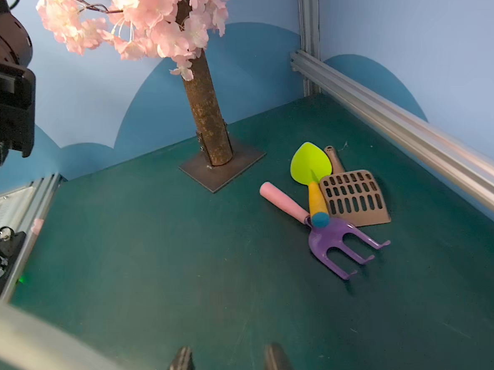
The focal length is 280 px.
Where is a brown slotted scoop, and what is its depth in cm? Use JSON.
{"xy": [352, 194], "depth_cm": 43.3}
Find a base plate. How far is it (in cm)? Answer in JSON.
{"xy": [213, 177], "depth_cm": 58.9}
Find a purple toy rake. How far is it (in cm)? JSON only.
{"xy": [324, 236], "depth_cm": 40.4}
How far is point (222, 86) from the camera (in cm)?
71.2
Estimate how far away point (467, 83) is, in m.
0.357
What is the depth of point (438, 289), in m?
0.324
